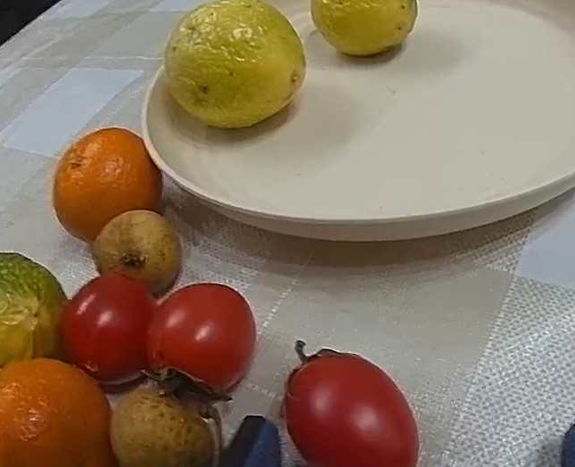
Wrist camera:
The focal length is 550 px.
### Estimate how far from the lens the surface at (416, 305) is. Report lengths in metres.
Around 0.156 metres.

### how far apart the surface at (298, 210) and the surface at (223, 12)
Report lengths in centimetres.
They're about 9.1 centimetres apart.

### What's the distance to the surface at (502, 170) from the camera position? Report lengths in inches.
The depth is 7.2 inches.

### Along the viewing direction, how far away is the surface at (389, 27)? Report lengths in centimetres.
Roughly 23.1 centimetres.

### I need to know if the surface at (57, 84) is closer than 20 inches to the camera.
yes

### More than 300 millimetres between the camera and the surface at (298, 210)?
no

